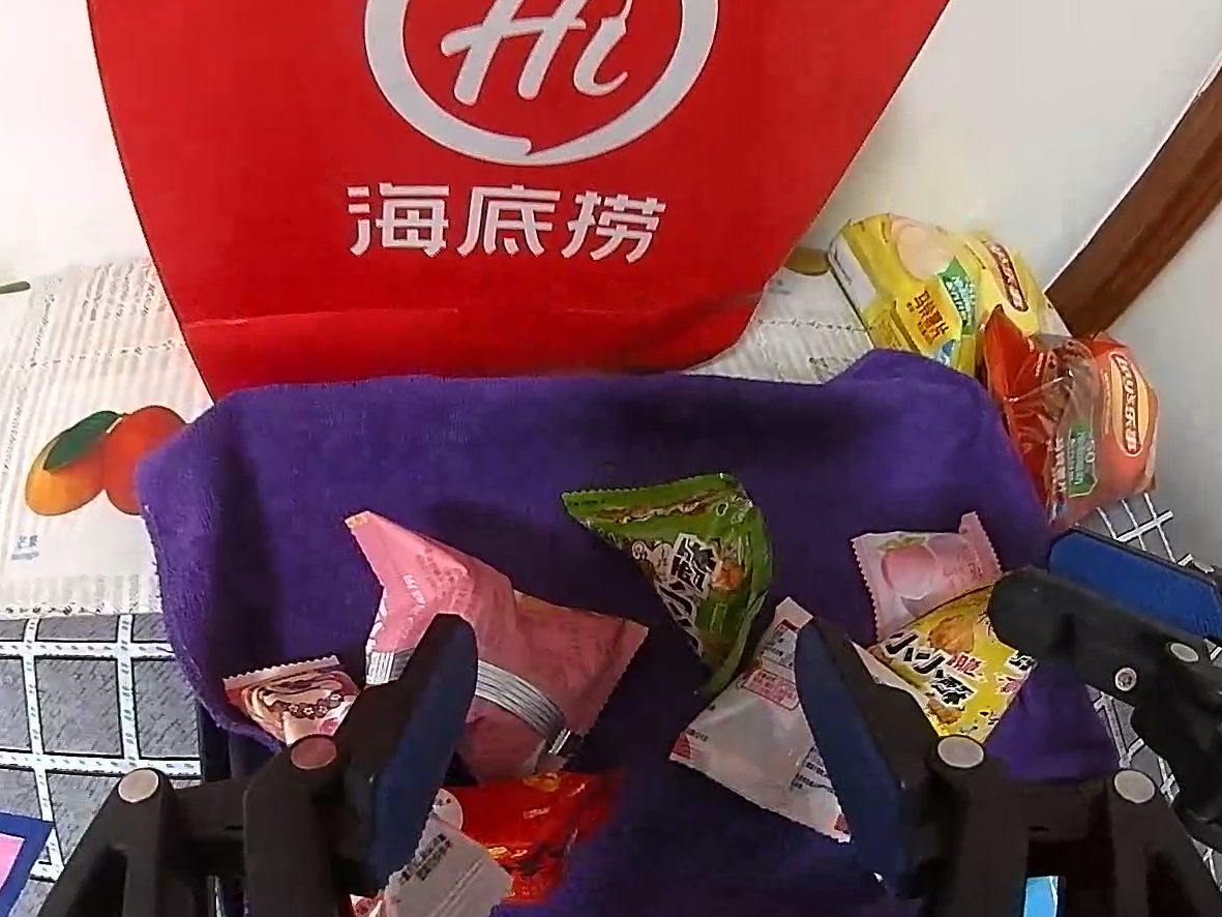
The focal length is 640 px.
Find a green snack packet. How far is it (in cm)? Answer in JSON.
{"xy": [695, 537], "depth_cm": 19.1}
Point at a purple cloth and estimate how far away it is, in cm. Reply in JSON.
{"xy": [701, 901], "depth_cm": 17.1}
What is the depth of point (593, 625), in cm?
19.5
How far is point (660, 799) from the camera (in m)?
0.187
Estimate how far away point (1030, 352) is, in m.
0.286
